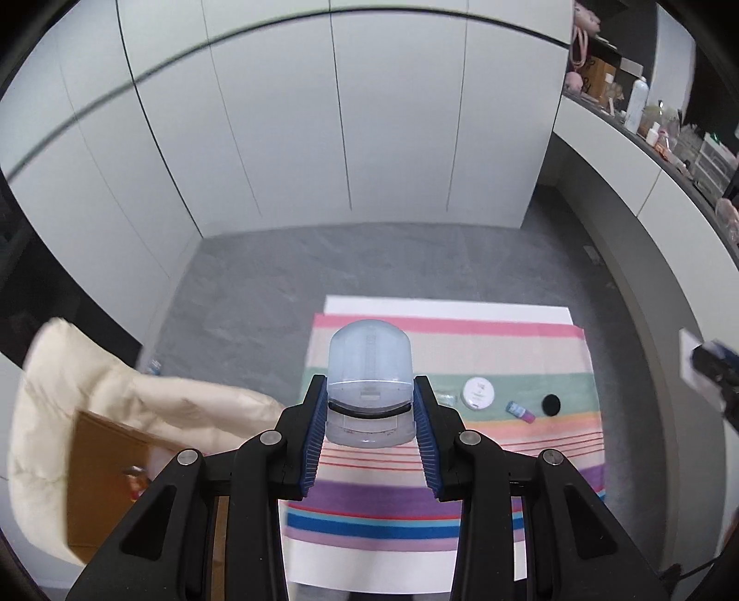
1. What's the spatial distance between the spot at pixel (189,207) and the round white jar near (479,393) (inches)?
around 64.9 inches
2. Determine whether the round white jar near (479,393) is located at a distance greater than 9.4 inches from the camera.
yes
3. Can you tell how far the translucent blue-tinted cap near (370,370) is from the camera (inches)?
around 4.7 inches
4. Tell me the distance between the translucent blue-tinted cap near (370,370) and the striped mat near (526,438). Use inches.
around 17.7 inches
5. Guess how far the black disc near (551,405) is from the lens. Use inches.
around 17.0 inches
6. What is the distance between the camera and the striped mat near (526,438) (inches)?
around 16.2 inches
